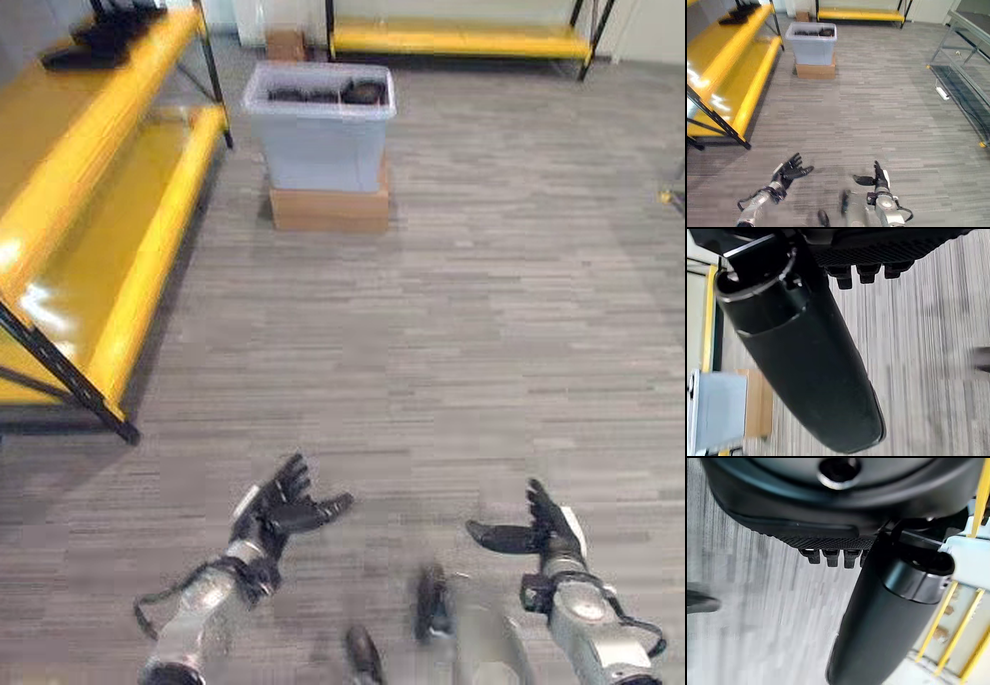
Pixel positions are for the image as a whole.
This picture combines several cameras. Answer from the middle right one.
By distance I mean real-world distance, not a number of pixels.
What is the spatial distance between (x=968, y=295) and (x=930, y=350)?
0.652ft

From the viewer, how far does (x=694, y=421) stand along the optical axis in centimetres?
123.1

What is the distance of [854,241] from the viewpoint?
0.07 m

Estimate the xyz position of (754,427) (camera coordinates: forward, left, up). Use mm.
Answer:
(1462, 605, -606)

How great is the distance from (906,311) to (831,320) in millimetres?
714

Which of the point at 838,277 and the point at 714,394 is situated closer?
the point at 838,277

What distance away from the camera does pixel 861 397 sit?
81 millimetres

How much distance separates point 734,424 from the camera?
138.1 cm

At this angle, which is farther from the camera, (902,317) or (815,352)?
(902,317)

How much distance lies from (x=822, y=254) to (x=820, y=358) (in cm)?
4.2

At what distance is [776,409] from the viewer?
143.1cm

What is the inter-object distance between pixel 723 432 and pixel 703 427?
12.9cm

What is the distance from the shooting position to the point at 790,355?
0.207 ft

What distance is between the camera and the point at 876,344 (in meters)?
0.81

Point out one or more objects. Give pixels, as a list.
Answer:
- plastic box (717, 414)

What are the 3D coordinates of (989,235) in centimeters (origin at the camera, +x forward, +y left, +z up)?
(53.4, -43.4, 30.7)

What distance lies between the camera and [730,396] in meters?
1.38

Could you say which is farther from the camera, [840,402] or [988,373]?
[988,373]
